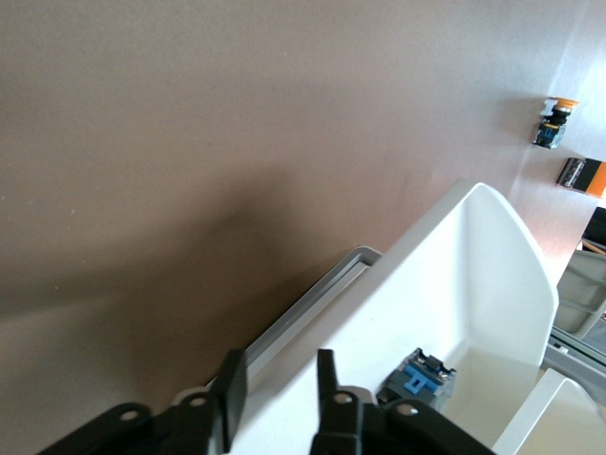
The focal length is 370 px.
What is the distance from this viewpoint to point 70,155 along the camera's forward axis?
0.694 feet

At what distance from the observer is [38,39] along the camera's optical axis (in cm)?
18.4

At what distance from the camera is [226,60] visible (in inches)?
9.70

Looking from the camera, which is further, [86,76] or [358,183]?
[358,183]

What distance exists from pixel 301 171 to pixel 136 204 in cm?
14.0

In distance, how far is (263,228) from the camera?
327 mm

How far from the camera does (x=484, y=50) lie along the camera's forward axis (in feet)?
1.399

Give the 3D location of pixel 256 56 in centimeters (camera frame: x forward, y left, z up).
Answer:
(25.8, 3.3, 11.9)

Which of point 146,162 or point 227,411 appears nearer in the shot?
point 227,411

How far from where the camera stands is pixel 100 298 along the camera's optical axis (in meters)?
0.258

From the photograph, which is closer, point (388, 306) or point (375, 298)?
point (375, 298)

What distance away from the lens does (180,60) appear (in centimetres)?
22.8

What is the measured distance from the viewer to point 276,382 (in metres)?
0.150

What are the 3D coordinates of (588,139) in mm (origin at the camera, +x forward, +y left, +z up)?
(835, -652, 201)

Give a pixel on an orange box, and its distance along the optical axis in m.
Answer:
(581, 175), 0.858 m

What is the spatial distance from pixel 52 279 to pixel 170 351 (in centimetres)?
12.0

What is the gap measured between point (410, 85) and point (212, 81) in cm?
21.5

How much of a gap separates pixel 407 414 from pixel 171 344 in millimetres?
257
